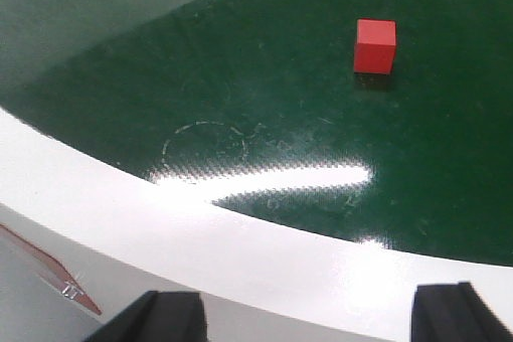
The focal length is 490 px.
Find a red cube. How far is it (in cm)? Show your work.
Location: (376, 34)
Edge pixels: (373, 72), (377, 20)
Span in the image = √((377 − 373)² + (72 − 20)²) = 52 px
Real span ≈ 4.7 cm
Depth = focal length × real span ÷ span in the image = 490 × 4.7 ÷ 52 = 44.3 cm
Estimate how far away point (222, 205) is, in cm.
37.7
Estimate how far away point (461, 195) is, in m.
0.386
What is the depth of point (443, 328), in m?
0.095
